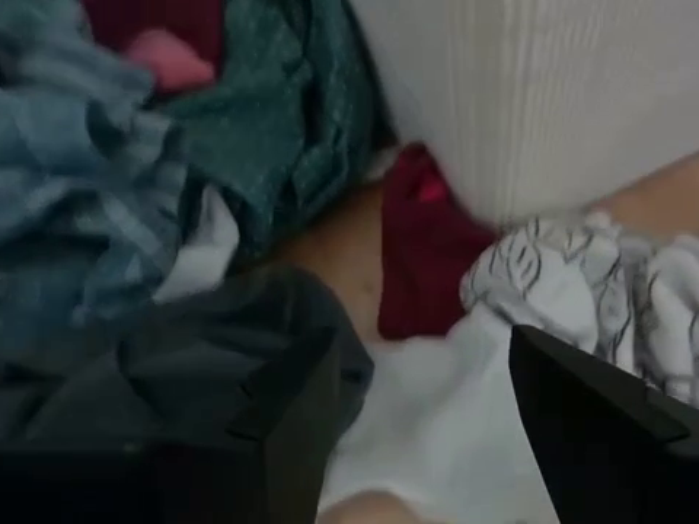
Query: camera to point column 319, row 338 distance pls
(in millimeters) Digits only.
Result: 97
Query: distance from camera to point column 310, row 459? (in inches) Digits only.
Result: 3.2
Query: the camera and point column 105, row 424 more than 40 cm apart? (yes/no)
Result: No
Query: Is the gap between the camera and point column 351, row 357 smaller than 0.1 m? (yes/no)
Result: No
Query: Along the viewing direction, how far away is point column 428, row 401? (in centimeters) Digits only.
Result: 20.8
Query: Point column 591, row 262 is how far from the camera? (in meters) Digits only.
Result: 0.206
